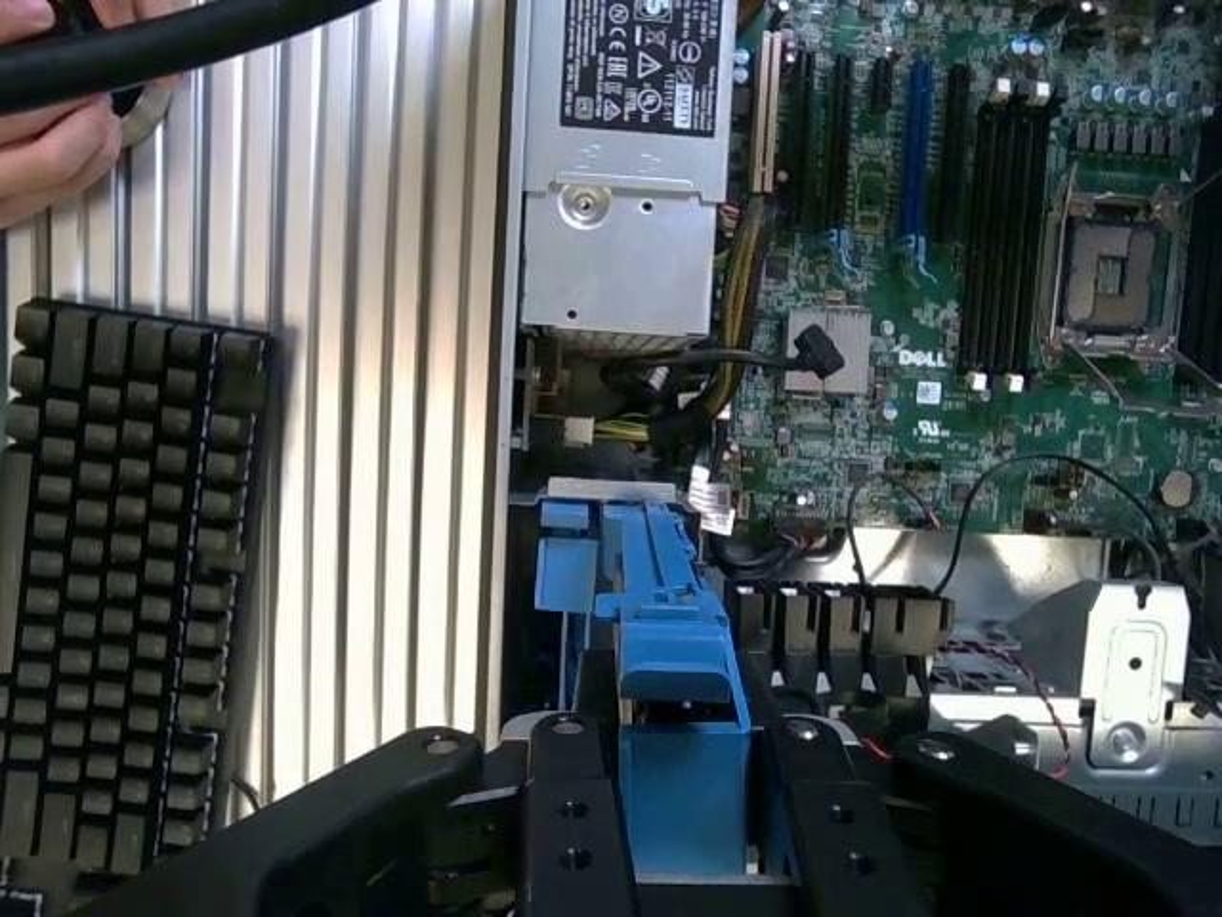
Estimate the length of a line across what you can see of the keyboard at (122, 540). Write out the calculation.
True size ≈ 29.2 cm
Opposite edges: (86, 872), (147, 318)
Apparent size = √((147 − 86)² + (872 − 318)²) = 557 px
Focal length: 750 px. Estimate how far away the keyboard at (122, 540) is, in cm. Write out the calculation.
Depth = focal length × true size ÷ apparent size = 750 × 29.2 ÷ 557 = 39.3 cm
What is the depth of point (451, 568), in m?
0.424
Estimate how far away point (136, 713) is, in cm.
38.2
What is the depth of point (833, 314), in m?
0.394
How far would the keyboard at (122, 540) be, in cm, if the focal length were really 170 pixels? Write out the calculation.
Depth = focal length × true size ÷ apparent size = 170 × 29.2 ÷ 557 = 8.9 cm
